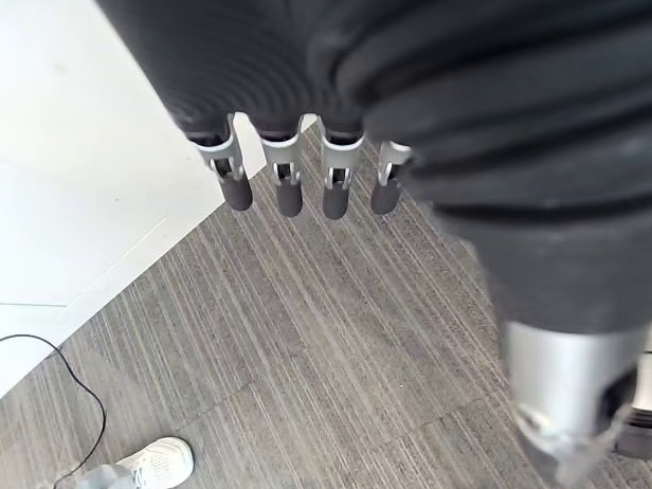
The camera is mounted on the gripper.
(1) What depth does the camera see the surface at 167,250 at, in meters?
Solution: 0.832 m.
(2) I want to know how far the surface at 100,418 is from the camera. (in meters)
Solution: 0.821 m.
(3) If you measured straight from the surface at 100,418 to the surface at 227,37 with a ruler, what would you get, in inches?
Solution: 41.6 in.
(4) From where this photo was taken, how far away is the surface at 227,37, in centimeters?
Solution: 6.7 cm.
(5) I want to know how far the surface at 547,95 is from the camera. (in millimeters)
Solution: 64 mm.
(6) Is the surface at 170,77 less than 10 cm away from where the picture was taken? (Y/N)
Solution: Y.
